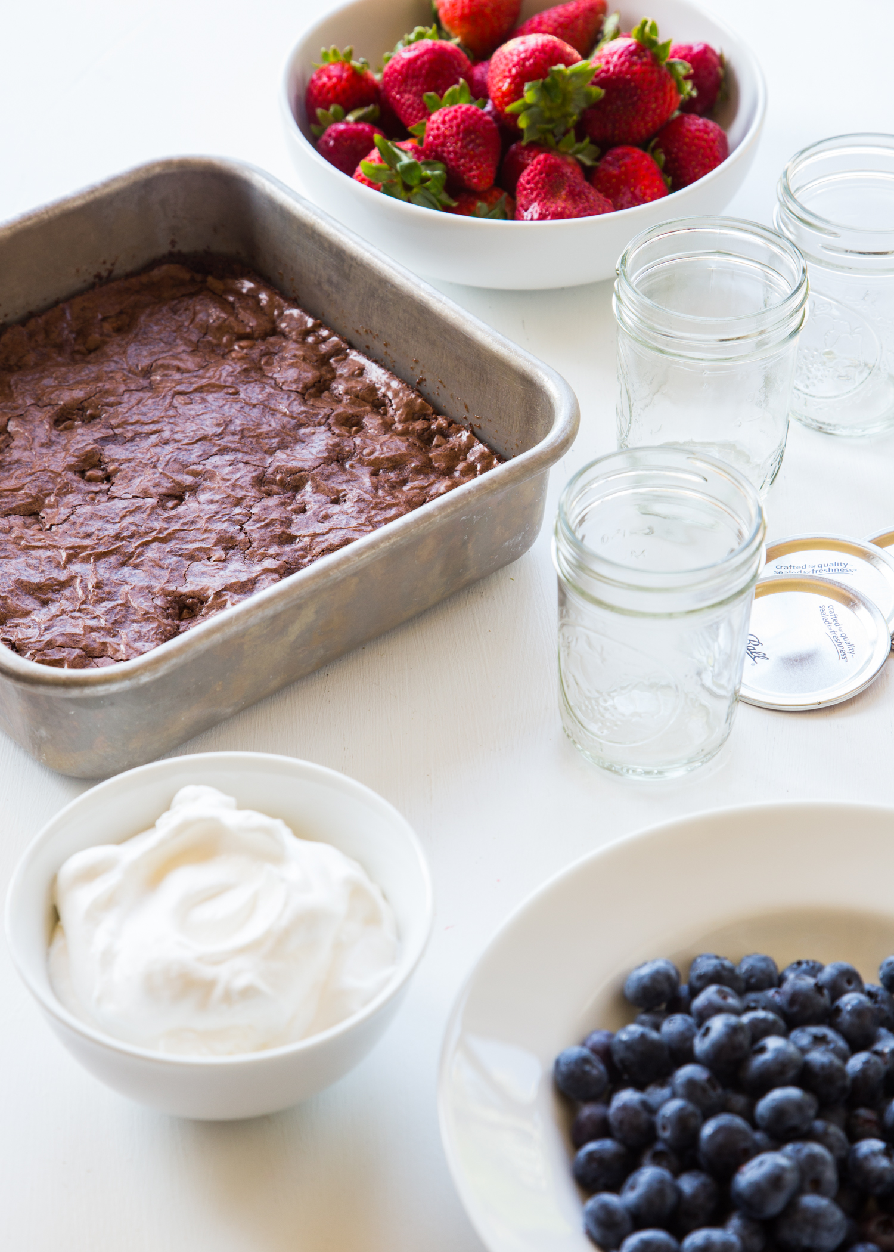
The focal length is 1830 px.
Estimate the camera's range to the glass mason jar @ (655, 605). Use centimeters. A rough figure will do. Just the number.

58

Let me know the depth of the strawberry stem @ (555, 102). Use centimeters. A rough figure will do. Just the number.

78

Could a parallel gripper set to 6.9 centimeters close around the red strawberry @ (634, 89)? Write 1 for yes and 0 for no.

1

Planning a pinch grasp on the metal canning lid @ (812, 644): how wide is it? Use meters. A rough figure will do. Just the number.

0.06

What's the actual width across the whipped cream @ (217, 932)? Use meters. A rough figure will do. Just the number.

0.10

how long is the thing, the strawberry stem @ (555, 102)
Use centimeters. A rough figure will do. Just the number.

4

